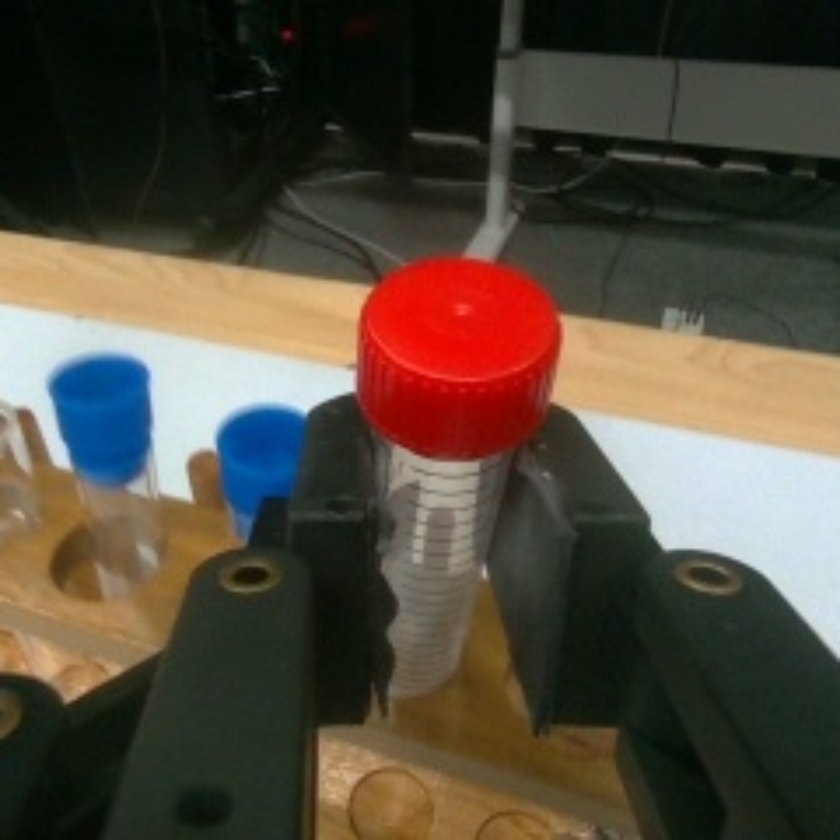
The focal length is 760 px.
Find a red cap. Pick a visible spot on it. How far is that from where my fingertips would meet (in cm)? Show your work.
Where the fingertips would meet: at (419, 463), depth ≈ 11.2 cm
Red cap: at (460, 327), depth ≈ 6.7 cm
Forward = object depth − fingertip depth = 6.7 − 11.2 = -4.5 cm
Right of the fingertips ≈ 0.0 cm
Down from the fingertips ≈ -1.5 cm
Straight-line distance = √(forward² + right² + down²) = √((-4.5)² + 0.0² + (-1.5)²) = 4.7 cm
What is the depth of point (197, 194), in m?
1.587
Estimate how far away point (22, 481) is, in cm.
15.1
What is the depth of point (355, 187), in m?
1.930
